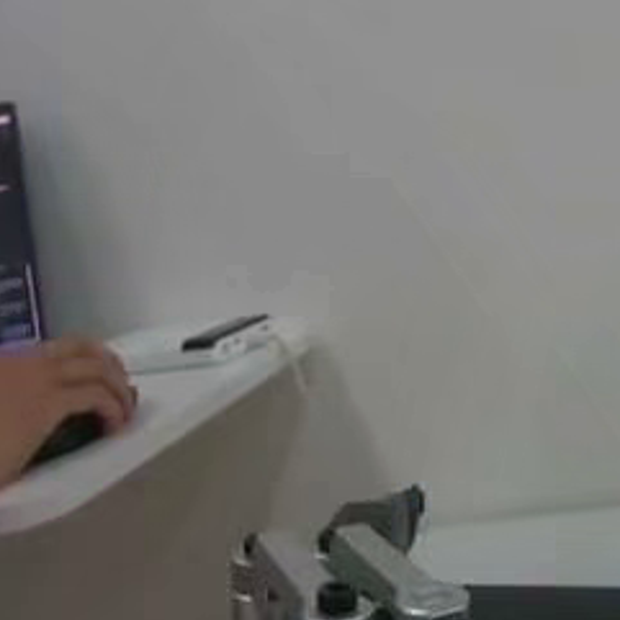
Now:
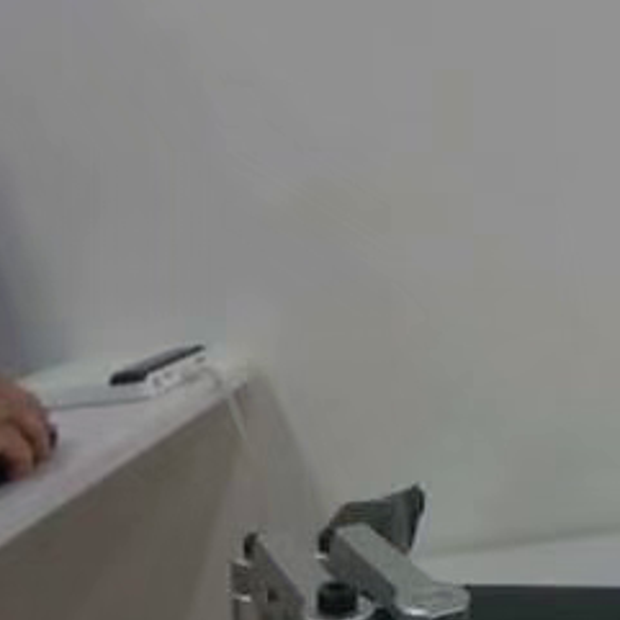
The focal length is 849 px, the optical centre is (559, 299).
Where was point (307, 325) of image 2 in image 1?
[367, 294]
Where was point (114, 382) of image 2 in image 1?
[186, 348]
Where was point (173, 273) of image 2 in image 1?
[239, 244]
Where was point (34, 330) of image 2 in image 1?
[107, 299]
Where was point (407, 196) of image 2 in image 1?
[464, 168]
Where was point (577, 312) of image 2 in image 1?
out of view
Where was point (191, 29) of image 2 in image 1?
[255, 6]
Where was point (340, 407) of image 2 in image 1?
[399, 374]
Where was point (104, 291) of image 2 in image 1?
[173, 262]
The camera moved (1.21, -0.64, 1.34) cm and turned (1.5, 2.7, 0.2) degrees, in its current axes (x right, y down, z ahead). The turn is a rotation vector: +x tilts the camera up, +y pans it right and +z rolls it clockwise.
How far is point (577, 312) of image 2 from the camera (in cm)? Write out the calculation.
In image 1: out of view, so can't triangulate
Depth by eye ≈ 70.1 cm
